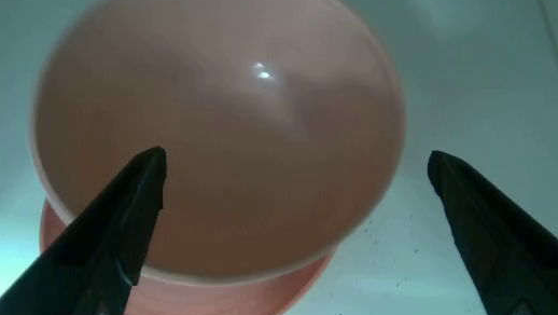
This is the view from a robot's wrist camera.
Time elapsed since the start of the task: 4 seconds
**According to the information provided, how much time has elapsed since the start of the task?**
4 seconds

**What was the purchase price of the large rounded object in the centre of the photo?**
The photo cannot show that.

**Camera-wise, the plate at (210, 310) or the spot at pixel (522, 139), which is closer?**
The plate at (210, 310).

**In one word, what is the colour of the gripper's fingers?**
Black

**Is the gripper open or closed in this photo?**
The gripper is open.

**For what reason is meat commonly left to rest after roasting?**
Resting allows the juices to redistribute, so that the meat remains moist when it is carved.

